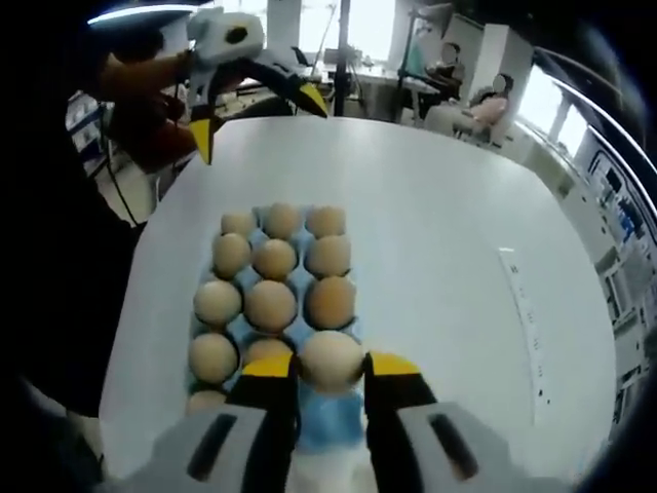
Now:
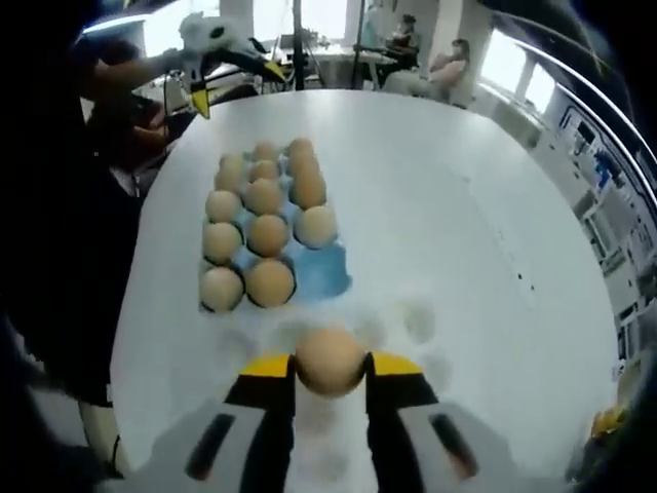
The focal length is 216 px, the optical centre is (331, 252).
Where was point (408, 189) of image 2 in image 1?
[451, 286]
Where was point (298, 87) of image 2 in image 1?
[336, 111]
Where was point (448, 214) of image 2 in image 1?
[488, 322]
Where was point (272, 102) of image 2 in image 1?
[305, 128]
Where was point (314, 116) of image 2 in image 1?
[351, 156]
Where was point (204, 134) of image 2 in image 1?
[222, 156]
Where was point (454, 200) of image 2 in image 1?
[498, 301]
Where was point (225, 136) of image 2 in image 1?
[243, 166]
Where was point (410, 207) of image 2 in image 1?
[449, 316]
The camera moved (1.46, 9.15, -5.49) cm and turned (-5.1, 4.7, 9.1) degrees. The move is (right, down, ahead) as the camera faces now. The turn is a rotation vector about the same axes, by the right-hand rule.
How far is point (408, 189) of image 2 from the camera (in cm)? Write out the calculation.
Match in image 1: (451, 286)
Lens distortion: too large to triangulate
Depth ≈ 29.5 cm
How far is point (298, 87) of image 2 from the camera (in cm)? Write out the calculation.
Match in image 1: (336, 111)
Lens distortion: too large to triangulate
Depth ≈ 67.8 cm
